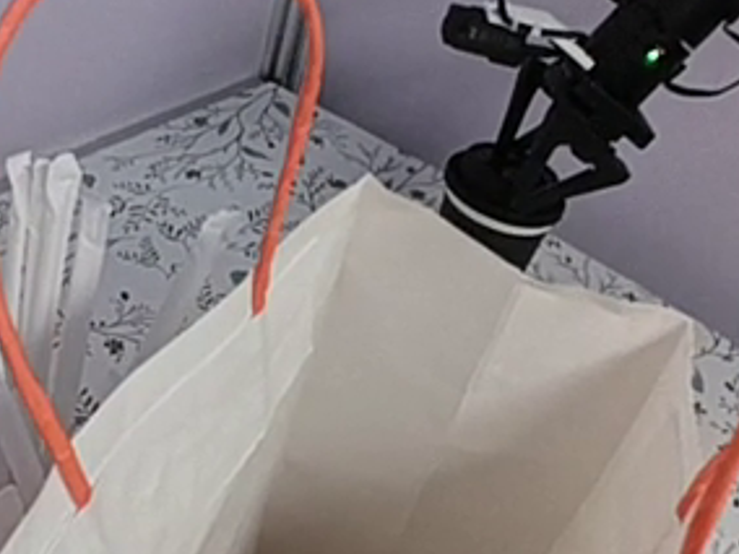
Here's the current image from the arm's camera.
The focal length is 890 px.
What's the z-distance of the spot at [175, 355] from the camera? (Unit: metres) 0.196m
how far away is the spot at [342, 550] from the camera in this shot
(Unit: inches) 13.9in
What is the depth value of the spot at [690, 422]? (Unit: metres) 0.227m
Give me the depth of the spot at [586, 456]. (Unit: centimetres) 28.4cm
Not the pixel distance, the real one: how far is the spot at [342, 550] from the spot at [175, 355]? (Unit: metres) 0.187m
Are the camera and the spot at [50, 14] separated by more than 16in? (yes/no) Yes
